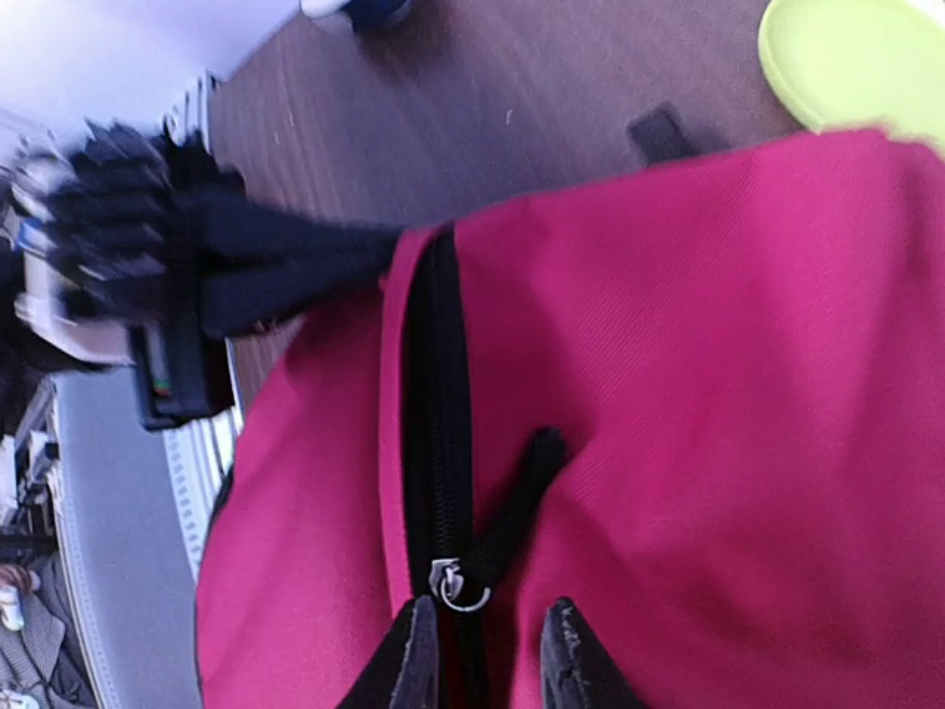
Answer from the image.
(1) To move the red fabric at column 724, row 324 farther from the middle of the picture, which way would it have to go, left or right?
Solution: right
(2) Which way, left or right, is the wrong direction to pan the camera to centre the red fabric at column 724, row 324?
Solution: left
